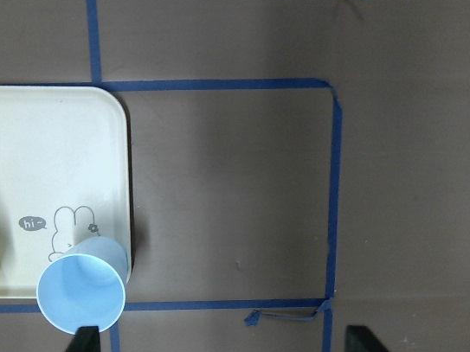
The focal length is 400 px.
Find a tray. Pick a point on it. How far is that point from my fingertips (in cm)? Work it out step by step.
Where the fingertips would meet: pixel (226, 333), depth: about 16.0 cm
Tray: pixel (46, 187), depth: about 41.3 cm
Forward = object depth - fingertip depth = 41.3 - 16.0 = 25.3 cm
Right of the fingertips: about -16.5 cm
Down from the fingertips: about -6.0 cm
Distance = sqrt(forward^2 + right^2 + down^2) = sqrt(25.3^2 + (-16.5)^2 + (-6.0)^2) = 30.8 cm
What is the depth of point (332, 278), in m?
0.440
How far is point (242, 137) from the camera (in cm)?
40.8
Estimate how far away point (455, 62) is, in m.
0.398
